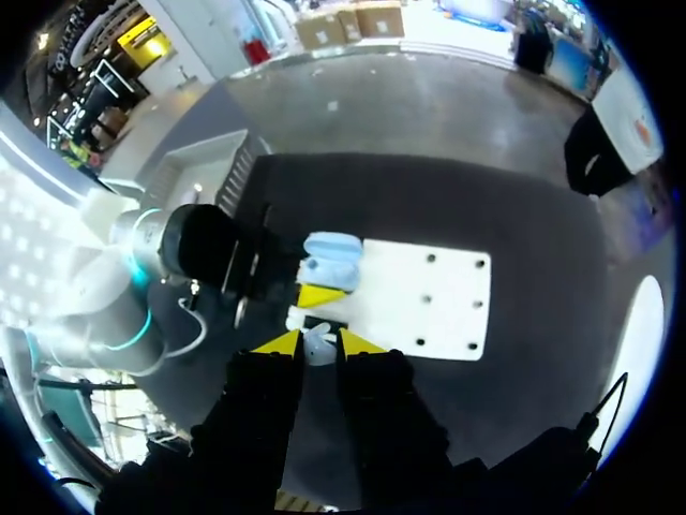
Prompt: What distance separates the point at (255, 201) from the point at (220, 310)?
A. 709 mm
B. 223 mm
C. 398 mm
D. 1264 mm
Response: B

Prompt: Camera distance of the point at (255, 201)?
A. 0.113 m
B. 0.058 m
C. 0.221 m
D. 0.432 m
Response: D

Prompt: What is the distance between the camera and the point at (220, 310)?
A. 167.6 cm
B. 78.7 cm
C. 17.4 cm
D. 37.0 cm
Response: D

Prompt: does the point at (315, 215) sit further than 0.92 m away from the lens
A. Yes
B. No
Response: B

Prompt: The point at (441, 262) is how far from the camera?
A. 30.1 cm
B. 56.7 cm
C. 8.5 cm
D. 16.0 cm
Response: A

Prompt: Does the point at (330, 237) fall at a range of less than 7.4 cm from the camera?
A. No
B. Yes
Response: A

